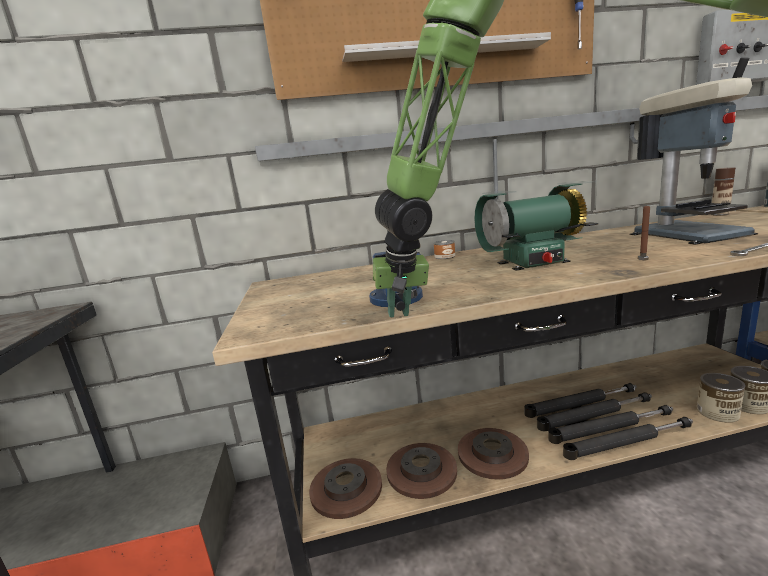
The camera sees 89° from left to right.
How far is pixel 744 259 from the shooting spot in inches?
42.44

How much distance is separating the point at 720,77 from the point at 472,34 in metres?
1.62

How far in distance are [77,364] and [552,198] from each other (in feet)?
5.75

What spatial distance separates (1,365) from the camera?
96.9 cm

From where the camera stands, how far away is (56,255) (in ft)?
4.39

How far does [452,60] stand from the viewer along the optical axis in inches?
24.20

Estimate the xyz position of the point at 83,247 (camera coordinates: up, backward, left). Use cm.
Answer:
(14.1, -134.9, 104.5)

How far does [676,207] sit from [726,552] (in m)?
1.11

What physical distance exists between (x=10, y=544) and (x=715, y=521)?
7.509ft

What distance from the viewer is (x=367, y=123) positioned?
1418mm

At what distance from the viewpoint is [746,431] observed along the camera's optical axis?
1354mm

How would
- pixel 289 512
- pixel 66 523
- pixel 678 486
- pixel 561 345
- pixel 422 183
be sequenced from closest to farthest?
pixel 422 183 < pixel 289 512 < pixel 66 523 < pixel 678 486 < pixel 561 345

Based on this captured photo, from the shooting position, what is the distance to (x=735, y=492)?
4.515 feet

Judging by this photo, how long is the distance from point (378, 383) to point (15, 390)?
53.34 inches

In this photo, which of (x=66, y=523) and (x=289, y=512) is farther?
(x=66, y=523)

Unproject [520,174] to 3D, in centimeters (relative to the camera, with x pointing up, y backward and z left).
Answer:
(46.3, -158.2, -55.7)

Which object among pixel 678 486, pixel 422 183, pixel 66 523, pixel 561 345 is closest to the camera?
pixel 422 183

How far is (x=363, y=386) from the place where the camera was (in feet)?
5.53

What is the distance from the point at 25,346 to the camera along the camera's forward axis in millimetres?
1054

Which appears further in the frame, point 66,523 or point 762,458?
point 762,458

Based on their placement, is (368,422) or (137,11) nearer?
(137,11)

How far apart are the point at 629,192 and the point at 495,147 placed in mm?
676

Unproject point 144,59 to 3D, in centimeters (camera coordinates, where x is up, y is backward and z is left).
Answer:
(73.2, -124.3, 76.8)
